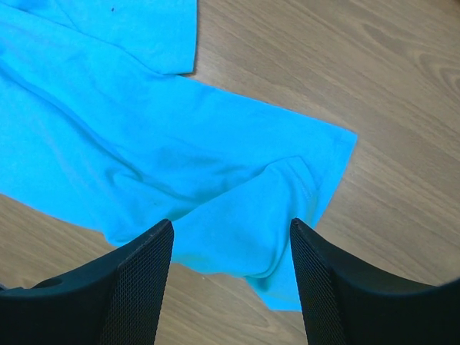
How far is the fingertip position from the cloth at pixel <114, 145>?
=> 18.2cm
